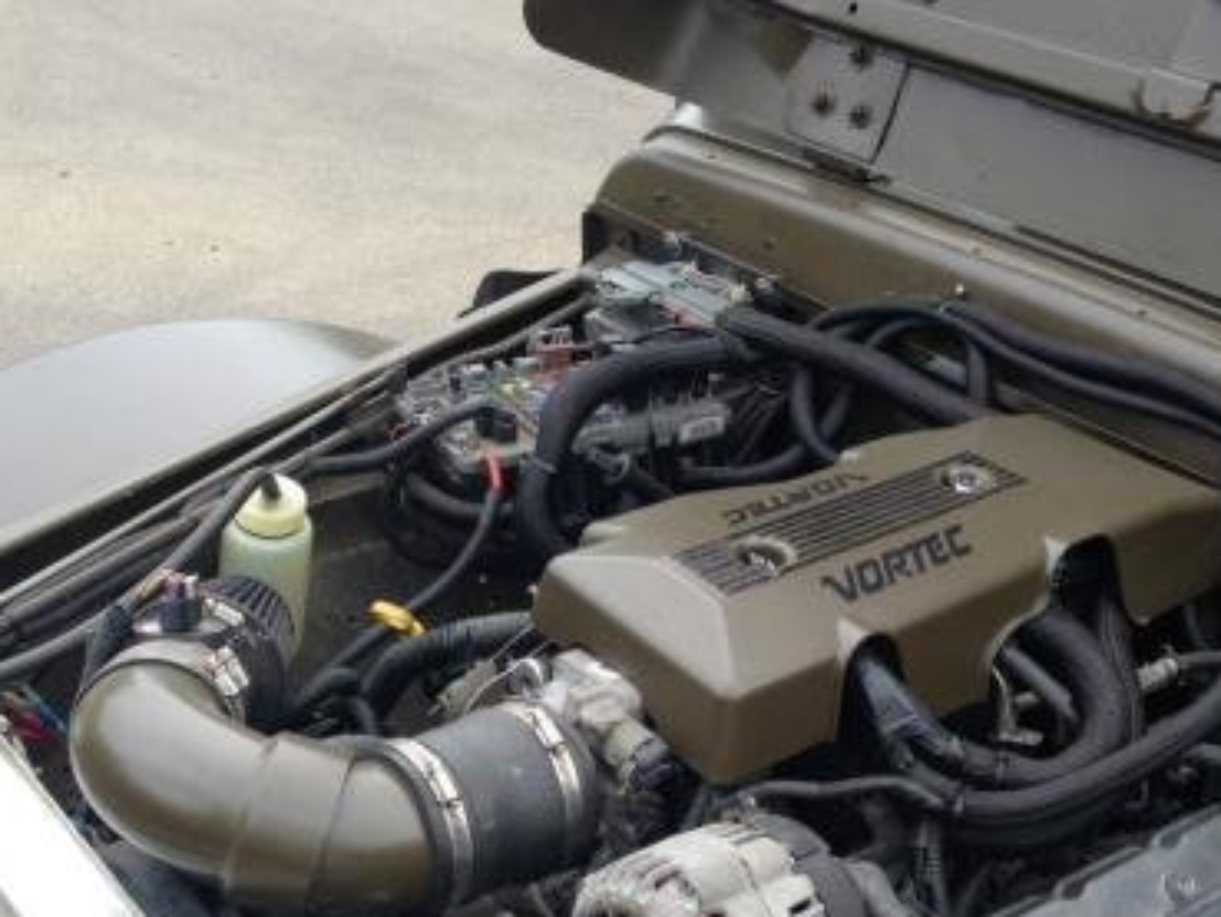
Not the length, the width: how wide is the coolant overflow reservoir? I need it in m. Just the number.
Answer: 0.07
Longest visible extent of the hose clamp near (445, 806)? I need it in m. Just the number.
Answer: 0.09
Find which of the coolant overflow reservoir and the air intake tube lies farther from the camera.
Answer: coolant overflow reservoir
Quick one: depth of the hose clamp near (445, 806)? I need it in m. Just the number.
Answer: 1.67
